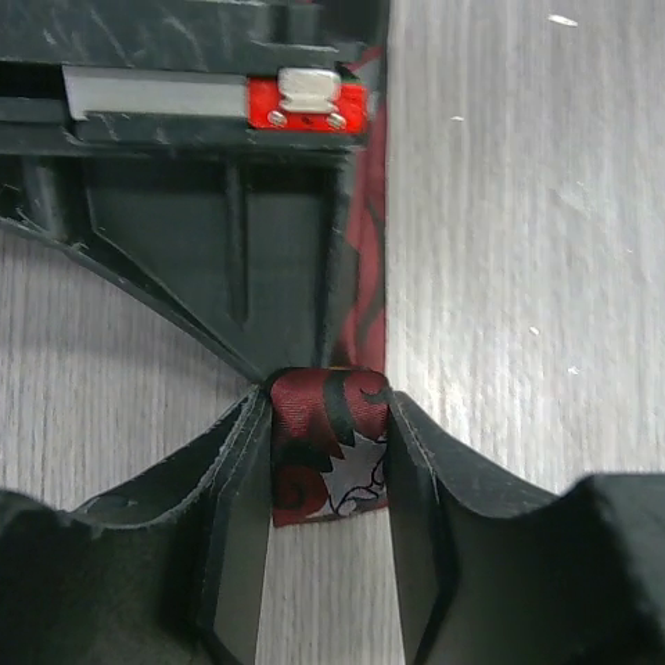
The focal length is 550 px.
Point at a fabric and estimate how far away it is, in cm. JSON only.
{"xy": [329, 412], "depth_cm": 13.1}
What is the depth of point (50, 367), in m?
0.166
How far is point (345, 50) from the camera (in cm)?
9.3
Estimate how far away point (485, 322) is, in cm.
17.8
